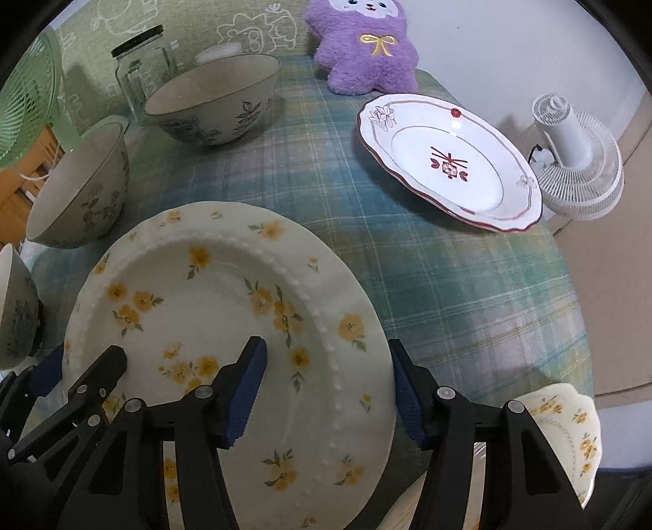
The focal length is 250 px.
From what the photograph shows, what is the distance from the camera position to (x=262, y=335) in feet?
0.411

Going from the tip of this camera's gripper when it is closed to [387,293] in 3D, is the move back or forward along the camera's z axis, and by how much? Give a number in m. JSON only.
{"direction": "forward", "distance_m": 0.019}

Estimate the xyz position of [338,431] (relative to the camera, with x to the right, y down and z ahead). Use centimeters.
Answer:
(0.6, 6.2, 8.9)

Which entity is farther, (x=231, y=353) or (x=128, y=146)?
(x=128, y=146)

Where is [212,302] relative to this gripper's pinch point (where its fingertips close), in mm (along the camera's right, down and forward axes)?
(-65, -24, 3)

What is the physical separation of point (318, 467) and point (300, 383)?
41 mm

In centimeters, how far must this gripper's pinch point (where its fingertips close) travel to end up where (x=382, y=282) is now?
5.3

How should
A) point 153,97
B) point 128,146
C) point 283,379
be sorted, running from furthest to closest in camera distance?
1. point 128,146
2. point 153,97
3. point 283,379

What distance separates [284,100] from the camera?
236 mm

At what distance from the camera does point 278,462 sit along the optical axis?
0.320ft

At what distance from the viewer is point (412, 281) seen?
15.1 cm

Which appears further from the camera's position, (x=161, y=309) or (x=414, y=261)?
(x=414, y=261)

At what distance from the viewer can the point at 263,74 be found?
0.540 ft

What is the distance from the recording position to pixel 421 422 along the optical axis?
0.067 m

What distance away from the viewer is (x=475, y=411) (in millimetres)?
67

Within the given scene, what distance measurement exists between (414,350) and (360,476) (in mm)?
78

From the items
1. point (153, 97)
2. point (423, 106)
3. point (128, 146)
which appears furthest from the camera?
point (128, 146)

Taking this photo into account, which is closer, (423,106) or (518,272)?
(518,272)

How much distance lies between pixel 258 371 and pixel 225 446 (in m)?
0.043

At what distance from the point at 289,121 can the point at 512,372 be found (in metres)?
0.291

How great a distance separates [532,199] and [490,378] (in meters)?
0.151

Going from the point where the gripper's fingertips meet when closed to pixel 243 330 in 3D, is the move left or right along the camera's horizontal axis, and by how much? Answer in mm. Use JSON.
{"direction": "left", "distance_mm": 45}

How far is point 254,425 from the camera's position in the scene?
11.0cm

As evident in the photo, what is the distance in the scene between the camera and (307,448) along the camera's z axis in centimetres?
9.4

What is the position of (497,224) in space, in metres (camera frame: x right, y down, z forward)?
(0.114, -0.036, 0.133)

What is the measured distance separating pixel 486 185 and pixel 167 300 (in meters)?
0.269

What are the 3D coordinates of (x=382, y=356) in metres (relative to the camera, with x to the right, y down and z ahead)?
(0.024, 0.032, 0.100)
